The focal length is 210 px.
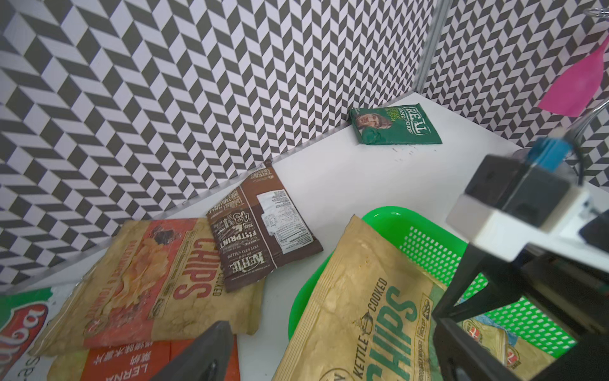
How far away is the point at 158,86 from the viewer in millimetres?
338

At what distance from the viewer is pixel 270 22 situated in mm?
382

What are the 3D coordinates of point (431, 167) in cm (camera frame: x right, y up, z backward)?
(28.4, 8.3, -55.2)

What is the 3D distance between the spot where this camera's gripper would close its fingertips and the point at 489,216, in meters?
0.106

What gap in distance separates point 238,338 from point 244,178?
31.8cm

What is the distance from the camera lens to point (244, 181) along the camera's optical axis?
1.535 feet

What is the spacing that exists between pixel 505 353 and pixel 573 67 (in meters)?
0.609

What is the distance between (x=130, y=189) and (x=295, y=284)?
13.74 inches

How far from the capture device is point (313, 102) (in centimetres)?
54.8

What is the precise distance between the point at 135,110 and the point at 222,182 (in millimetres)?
205

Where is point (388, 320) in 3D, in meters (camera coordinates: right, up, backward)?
(0.075, -0.125, -0.241)

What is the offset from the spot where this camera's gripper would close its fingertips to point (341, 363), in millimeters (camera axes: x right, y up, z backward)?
(19, -92, -106)

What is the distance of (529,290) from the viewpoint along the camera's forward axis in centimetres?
17.5

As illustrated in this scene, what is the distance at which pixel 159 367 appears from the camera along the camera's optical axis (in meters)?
0.280

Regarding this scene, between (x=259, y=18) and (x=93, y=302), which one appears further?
(x=259, y=18)

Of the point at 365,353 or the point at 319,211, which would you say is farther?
the point at 319,211

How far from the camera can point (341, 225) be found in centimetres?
44.3

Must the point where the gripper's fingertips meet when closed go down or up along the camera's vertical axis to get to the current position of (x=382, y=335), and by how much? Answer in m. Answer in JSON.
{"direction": "down", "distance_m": 0.084}

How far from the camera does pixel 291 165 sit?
54.4 cm

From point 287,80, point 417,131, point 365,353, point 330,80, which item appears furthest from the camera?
point 417,131

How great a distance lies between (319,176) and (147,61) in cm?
35.6

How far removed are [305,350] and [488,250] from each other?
0.539 ft

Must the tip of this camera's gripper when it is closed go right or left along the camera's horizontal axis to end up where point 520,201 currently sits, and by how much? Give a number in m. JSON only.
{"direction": "right", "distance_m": 0.105}

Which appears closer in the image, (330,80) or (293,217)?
(293,217)

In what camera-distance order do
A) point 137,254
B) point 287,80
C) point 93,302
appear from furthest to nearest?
point 287,80 → point 137,254 → point 93,302

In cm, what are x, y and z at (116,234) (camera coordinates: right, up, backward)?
(-41.1, -6.2, -42.7)

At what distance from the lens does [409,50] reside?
66.5 centimetres
